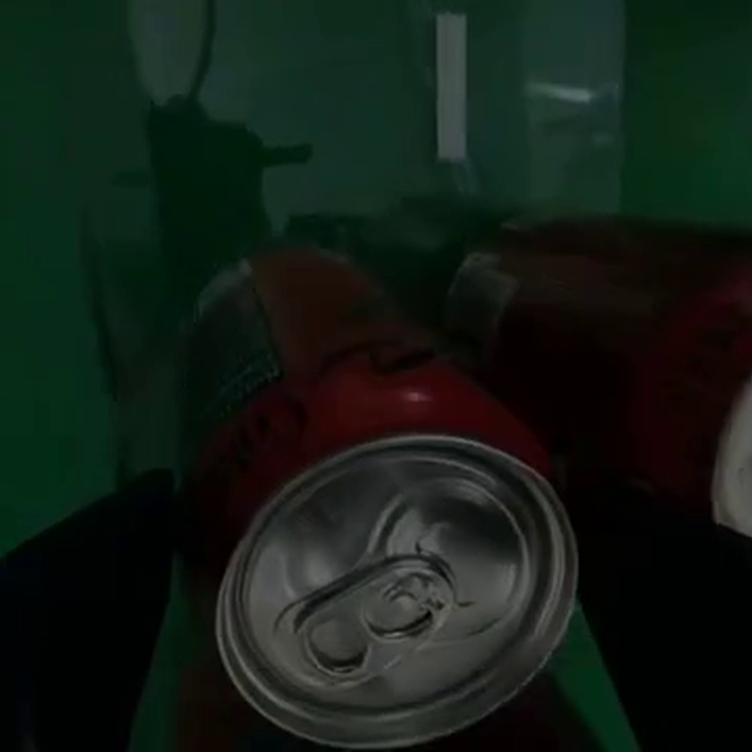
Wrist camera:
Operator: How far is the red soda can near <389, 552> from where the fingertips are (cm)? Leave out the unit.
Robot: 1.2
